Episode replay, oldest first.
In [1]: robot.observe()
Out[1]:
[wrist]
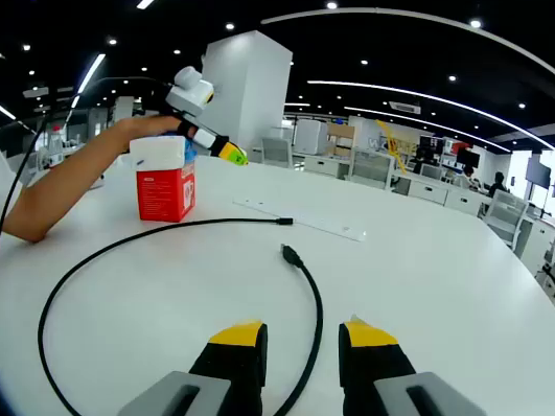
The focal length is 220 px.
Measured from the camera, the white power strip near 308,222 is 0.428 m away.
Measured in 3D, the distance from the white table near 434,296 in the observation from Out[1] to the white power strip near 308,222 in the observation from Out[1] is 0.268 m.
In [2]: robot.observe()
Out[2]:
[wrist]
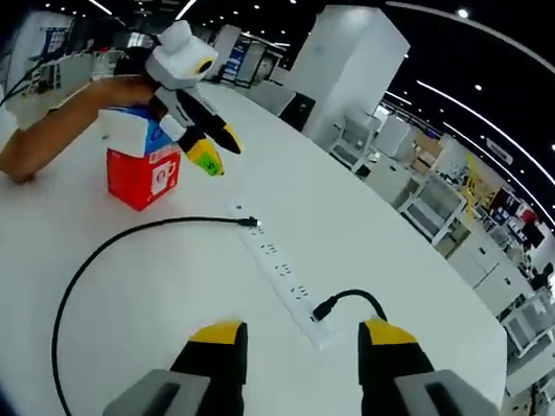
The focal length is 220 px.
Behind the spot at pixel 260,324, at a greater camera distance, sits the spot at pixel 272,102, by 1.365 m.
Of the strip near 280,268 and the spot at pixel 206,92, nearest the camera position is the strip near 280,268.
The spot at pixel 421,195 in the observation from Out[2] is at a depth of 1.760 m.
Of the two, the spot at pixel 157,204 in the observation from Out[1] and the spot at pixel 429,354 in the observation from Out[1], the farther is the spot at pixel 157,204 in the observation from Out[1].
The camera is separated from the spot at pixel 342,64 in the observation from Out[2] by 2.259 m.
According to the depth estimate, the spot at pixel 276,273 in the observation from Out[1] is 0.258 m from the camera.
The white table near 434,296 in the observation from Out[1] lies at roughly 0.216 m from the camera.
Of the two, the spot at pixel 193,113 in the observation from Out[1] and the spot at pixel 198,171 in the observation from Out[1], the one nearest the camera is the spot at pixel 193,113 in the observation from Out[1].
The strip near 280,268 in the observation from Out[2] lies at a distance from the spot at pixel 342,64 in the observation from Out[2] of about 2.822 m.
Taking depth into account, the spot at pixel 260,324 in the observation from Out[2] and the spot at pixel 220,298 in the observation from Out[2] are 0.057 m apart.
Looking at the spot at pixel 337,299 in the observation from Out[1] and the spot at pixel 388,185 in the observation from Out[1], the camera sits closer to the spot at pixel 337,299 in the observation from Out[1].
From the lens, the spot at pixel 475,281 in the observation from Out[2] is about 1.352 m away.
